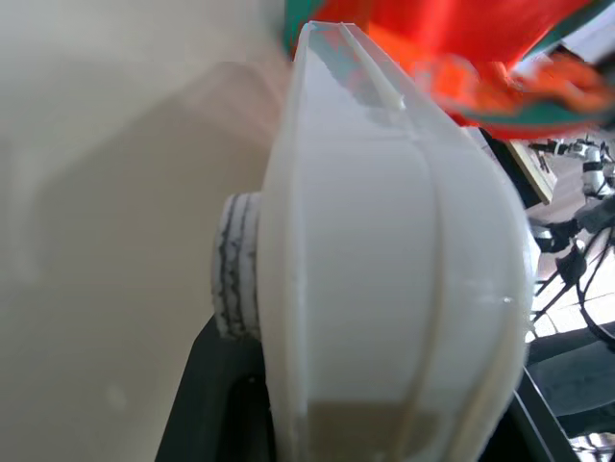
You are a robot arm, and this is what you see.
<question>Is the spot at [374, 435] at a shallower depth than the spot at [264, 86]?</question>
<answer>yes</answer>
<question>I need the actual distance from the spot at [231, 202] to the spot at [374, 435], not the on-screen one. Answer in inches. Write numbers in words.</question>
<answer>two inches</answer>
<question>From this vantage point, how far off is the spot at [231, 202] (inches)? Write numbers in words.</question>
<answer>three inches</answer>
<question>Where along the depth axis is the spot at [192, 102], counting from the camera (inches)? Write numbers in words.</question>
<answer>eight inches</answer>
